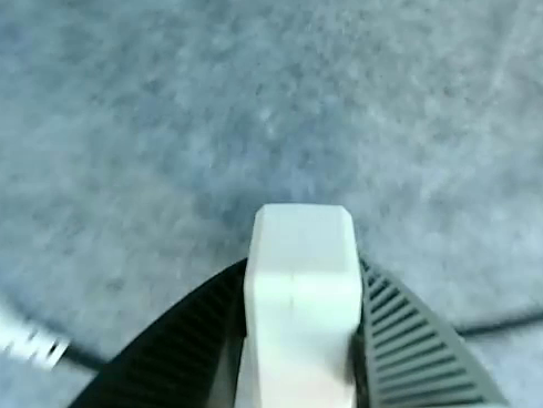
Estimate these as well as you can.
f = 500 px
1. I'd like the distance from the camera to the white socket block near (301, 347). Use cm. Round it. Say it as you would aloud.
Eleven centimetres.
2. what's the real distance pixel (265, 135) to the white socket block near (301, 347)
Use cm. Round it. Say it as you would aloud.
Five centimetres.
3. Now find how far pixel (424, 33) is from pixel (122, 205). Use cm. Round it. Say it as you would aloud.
Nine centimetres.
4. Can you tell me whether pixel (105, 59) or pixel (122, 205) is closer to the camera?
Pixel (105, 59).
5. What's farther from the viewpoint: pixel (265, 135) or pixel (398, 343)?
Pixel (265, 135).
